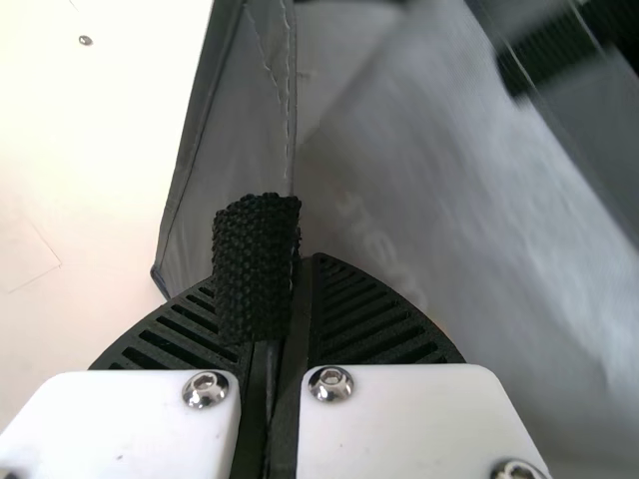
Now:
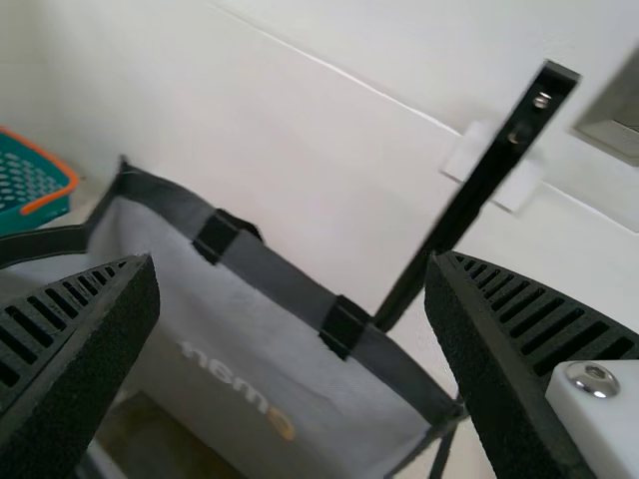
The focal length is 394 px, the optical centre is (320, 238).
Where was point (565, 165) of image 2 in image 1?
out of view
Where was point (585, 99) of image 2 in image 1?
out of view
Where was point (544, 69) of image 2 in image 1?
out of view
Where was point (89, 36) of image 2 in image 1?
out of view
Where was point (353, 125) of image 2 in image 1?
out of view
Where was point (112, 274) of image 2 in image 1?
on the gripper
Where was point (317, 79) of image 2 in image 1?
out of view
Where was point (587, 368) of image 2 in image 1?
on the gripper
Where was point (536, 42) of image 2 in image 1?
out of view
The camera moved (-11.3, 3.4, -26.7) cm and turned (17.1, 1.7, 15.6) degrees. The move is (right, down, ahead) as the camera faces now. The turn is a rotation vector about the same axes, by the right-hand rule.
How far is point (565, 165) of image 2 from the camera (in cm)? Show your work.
In image 1: out of view, so can't triangulate
Depth by eye ~ 56.1 cm
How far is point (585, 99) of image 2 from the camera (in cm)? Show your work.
In image 1: out of view, so can't triangulate
Depth by eye ~ 50.8 cm
